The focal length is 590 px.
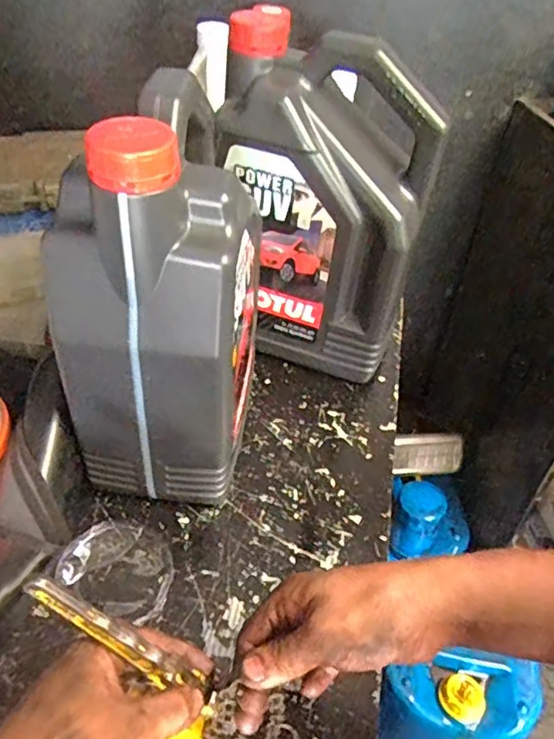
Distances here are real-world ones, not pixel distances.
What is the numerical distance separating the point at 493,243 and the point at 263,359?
581mm

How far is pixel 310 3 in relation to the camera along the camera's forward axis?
853 mm

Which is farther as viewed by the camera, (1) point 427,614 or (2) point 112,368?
(2) point 112,368

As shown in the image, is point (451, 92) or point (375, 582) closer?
point (375, 582)

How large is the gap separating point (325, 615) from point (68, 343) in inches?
10.05

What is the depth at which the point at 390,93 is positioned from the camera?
520 mm

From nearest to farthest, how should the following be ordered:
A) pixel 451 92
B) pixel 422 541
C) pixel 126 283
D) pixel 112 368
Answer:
pixel 126 283
pixel 112 368
pixel 451 92
pixel 422 541

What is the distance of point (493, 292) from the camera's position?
1.114 meters

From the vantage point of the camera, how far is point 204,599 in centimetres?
50.3

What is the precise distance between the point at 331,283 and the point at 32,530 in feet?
1.197

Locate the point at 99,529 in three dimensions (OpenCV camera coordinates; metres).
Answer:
(-0.161, 0.145, 0.532)

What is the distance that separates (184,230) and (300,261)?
23.7 cm

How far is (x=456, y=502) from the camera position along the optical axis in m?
1.271

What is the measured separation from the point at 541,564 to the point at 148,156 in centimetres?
32.7

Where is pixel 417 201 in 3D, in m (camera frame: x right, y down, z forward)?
(0.135, -0.162, 0.568)

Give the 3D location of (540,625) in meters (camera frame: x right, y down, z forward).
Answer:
(0.150, 0.146, 0.334)

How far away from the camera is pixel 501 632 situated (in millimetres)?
337

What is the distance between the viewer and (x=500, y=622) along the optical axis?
336 millimetres

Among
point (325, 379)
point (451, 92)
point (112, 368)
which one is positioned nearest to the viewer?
point (112, 368)

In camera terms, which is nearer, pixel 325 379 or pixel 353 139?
pixel 353 139

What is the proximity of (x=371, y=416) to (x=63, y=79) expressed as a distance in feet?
2.205

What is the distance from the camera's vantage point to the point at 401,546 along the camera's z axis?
112.6cm

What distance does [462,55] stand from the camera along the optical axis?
0.971m
